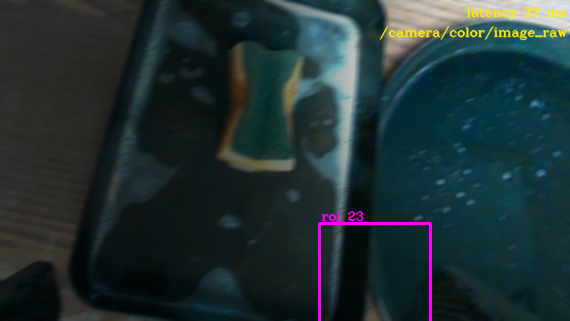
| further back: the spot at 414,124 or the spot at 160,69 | spot at 414,124 |
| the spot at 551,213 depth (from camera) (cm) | 40.3 |
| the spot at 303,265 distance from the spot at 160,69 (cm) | 17.9 |
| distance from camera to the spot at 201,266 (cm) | 30.6 |
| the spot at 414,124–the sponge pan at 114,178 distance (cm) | 24.4 |
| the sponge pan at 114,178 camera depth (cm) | 30.1 |
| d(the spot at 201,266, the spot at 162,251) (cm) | 2.9 |
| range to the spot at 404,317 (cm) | 34.0 |
